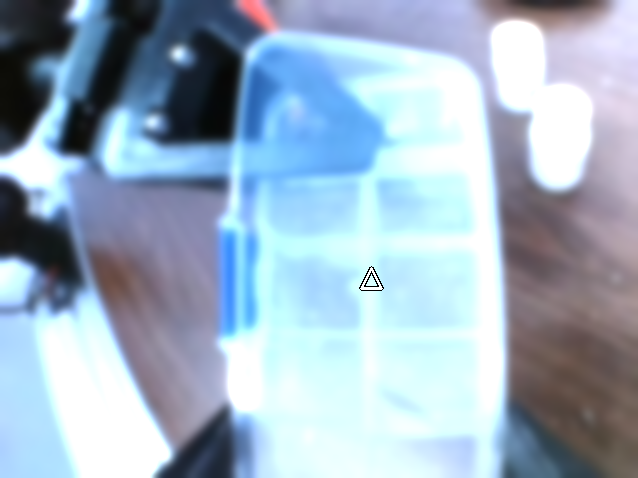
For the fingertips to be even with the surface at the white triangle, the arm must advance 1.7 cm.
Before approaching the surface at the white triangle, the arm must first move 0.0 cm left and 3.6 cm up.
